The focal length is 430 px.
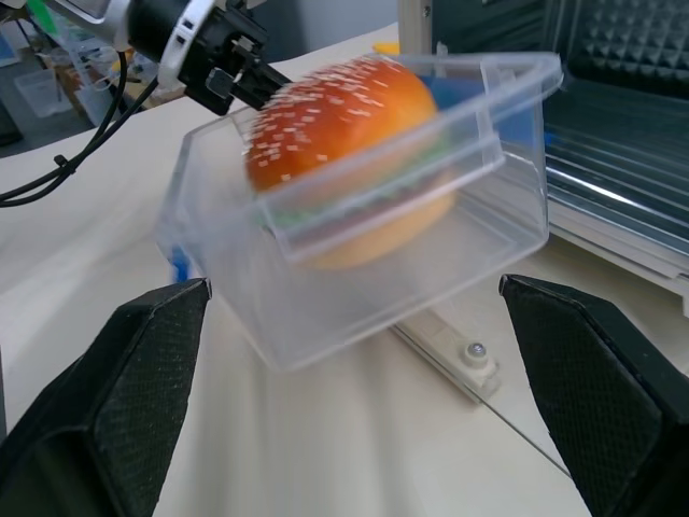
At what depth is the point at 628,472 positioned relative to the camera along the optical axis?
6.0 centimetres

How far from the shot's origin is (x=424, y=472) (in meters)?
0.215

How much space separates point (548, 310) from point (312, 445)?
7.41 inches

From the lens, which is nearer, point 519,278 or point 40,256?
point 519,278

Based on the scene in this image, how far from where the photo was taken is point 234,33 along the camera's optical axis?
0.839 ft

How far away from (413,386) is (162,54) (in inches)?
10.06

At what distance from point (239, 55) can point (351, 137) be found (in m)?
0.147

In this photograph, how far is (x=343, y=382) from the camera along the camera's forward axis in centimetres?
26.1

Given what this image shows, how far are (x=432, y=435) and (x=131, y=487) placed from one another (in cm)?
19.5

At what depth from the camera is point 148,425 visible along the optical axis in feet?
0.223

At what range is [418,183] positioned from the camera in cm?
14.2

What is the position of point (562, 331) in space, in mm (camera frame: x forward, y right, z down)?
(76, 41, 13)

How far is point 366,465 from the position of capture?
0.729ft

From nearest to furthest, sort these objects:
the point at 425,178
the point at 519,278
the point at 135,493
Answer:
the point at 135,493
the point at 519,278
the point at 425,178

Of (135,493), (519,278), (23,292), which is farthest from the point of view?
(23,292)

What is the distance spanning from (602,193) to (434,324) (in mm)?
150

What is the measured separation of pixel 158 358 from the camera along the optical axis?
0.073m

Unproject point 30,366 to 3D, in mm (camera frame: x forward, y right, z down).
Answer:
(291, -214, 76)

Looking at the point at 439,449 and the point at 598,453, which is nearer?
the point at 598,453

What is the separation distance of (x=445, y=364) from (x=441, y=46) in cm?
23.5

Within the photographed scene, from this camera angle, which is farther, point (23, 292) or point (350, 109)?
point (23, 292)

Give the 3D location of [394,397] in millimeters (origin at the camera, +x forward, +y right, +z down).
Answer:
(249, 33, 83)

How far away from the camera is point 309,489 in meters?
0.218
